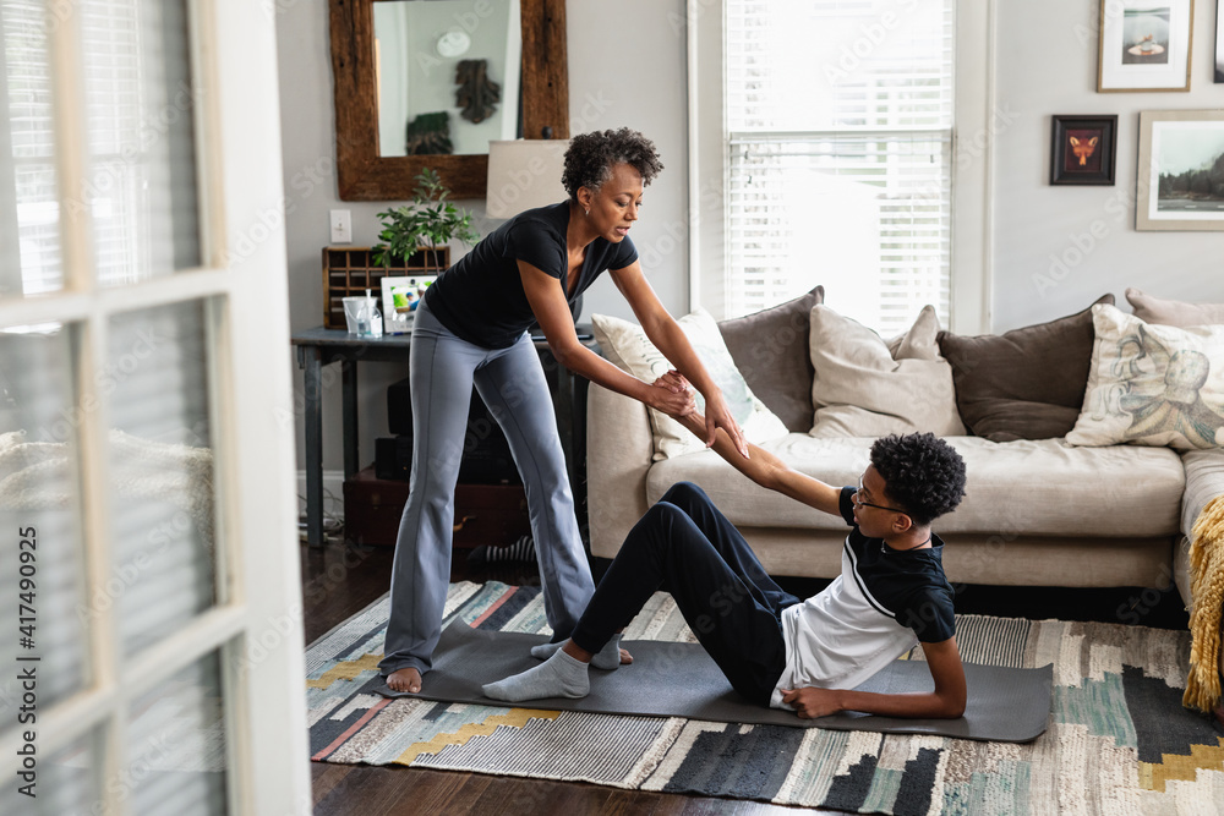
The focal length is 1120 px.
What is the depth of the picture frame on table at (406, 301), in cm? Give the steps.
Endpoints: (409, 276), (409, 333)
Actual size ≈ 19.7 cm
Size in the image = 333 - 276 = 57 px
Distance = focal length × actual size / size in the image = 1120 × 19.7 / 57 = 387.1 cm
